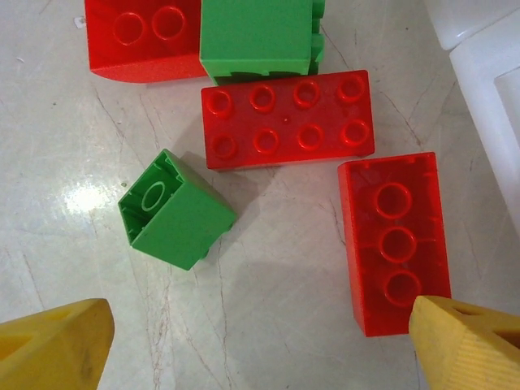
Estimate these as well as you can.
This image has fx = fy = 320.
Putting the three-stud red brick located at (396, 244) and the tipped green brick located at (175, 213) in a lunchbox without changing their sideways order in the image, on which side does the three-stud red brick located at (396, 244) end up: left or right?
right

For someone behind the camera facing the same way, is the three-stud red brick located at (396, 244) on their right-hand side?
yes

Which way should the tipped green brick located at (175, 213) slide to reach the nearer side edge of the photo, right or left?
left

